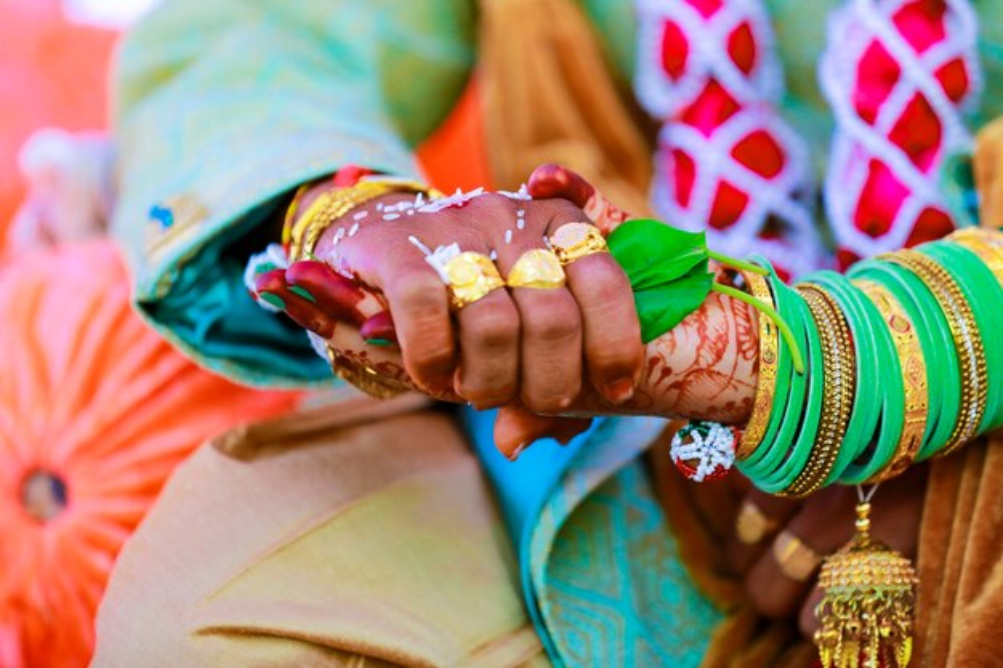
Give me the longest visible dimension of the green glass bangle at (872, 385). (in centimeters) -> Roughly 6.7cm
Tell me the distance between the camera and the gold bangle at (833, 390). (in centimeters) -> Roughly 58.1cm
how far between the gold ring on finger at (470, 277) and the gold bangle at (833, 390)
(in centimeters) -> Roughly 13.8cm
